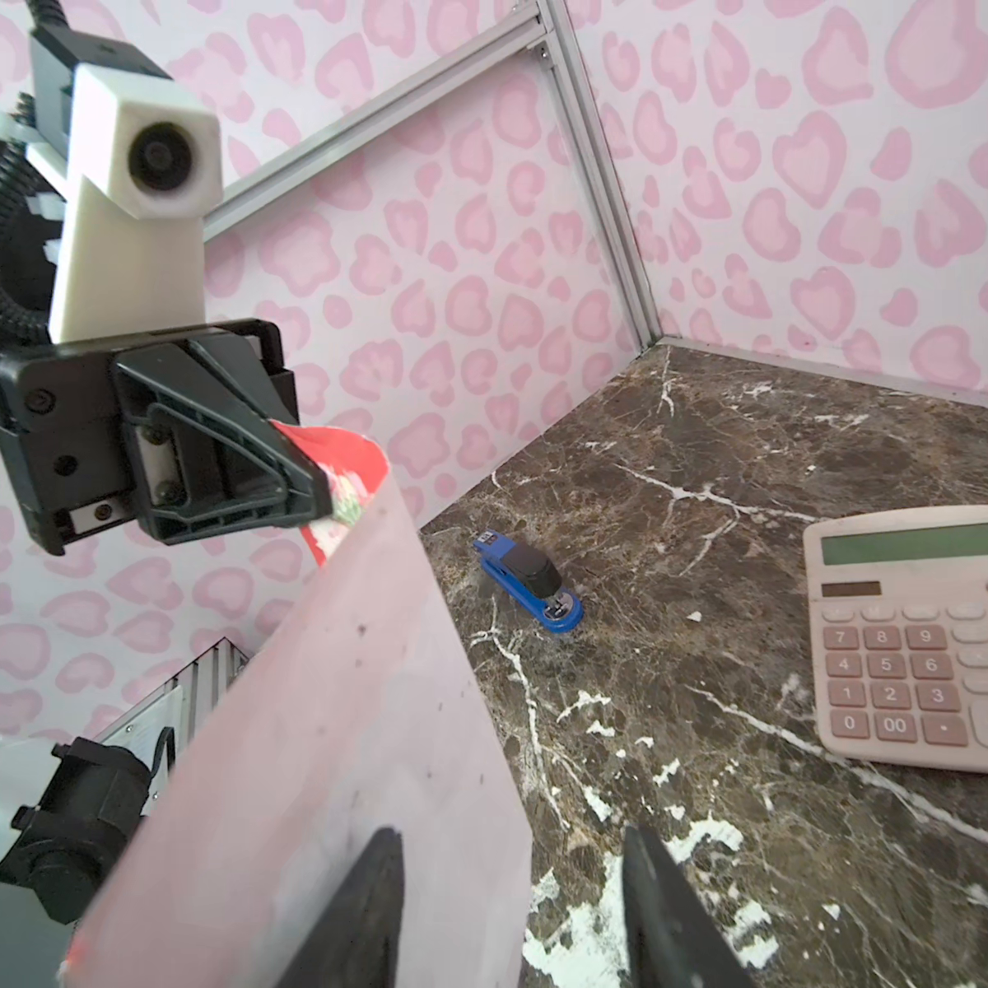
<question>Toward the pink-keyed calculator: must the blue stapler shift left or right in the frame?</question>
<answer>right</answer>
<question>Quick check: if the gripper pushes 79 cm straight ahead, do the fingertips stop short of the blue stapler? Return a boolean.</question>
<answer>False</answer>
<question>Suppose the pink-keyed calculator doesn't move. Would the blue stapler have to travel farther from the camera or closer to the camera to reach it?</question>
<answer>closer</answer>
